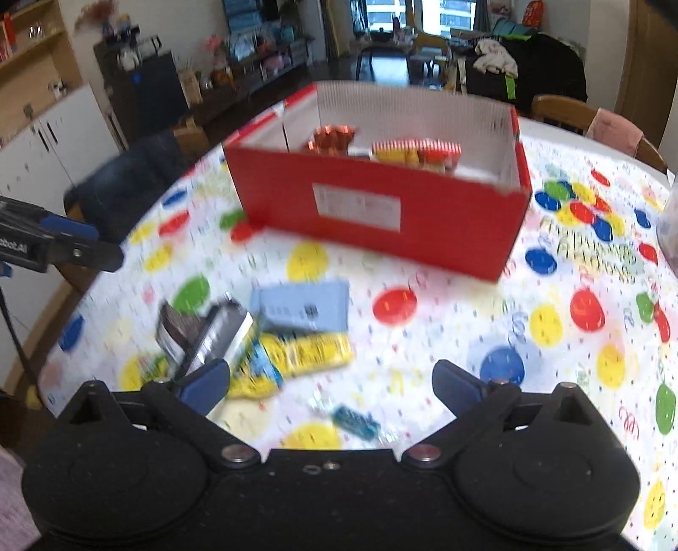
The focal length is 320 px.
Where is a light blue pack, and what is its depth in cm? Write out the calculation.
Location: (303, 305)
Endpoints: (249, 306), (348, 306)
Apparent size = 348 - 249 = 99 px
Physical size ≈ 8.5 cm
Distance from the camera = focal length * physical size / apparent size = 320 * 8.5 / 99 = 27.5 cm
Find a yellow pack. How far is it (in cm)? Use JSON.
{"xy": [296, 356], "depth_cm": 24.2}
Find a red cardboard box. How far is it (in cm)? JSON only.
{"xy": [381, 211], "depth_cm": 26.3}
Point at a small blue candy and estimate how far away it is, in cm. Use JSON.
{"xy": [356, 424], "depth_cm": 21.3}
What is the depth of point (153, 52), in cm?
158.1
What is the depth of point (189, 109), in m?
2.059
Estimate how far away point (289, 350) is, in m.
0.245
